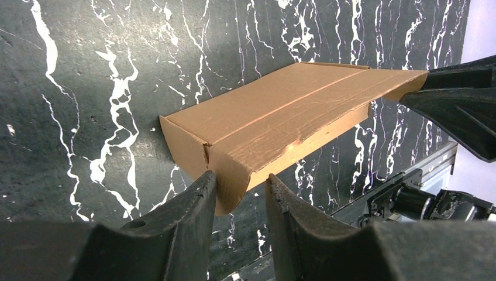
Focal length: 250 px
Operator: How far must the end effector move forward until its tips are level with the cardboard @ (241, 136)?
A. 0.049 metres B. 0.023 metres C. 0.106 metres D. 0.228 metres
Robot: B.
